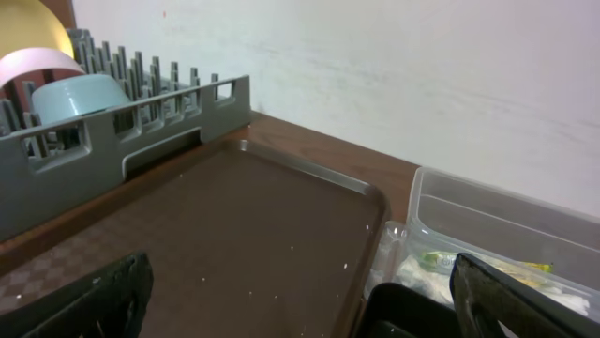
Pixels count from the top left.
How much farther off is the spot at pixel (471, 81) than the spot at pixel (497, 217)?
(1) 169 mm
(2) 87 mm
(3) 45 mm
1

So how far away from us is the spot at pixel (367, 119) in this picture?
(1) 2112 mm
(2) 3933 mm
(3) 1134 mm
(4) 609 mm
4

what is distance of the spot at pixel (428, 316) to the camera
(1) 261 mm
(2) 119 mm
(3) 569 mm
1

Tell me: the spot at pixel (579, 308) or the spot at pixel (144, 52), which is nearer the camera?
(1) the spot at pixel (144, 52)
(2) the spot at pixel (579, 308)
2

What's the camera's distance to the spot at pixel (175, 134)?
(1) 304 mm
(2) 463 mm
2

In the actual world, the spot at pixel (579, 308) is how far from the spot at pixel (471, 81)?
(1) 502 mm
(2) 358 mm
2

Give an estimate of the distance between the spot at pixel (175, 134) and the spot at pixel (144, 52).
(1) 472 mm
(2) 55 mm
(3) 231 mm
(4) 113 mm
1

